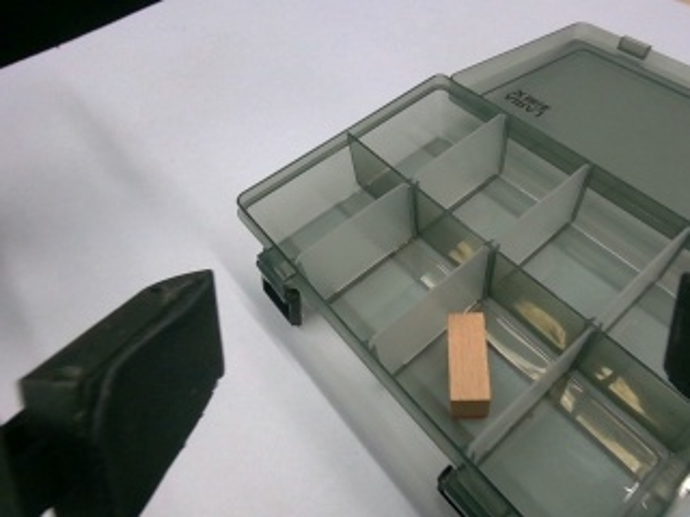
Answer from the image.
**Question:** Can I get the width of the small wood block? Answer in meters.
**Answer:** roughly 0.014 m

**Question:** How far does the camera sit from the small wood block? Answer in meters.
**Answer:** roughly 0.175 m

